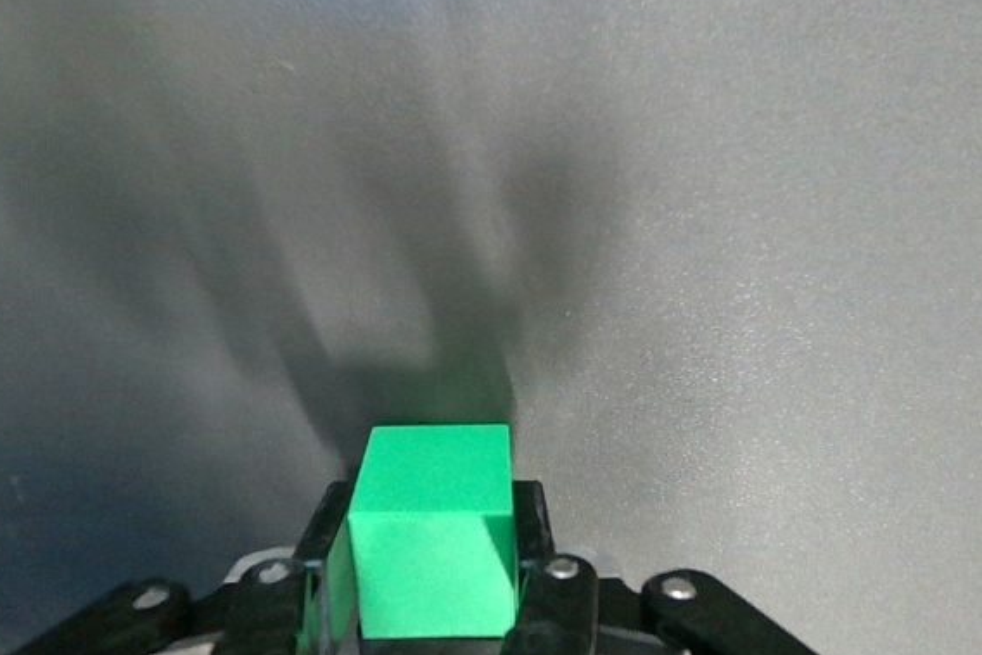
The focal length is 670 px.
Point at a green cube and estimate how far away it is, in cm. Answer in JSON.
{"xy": [433, 529], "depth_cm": 14.0}
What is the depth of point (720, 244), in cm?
14.8
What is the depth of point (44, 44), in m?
0.145
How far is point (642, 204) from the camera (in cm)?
14.7
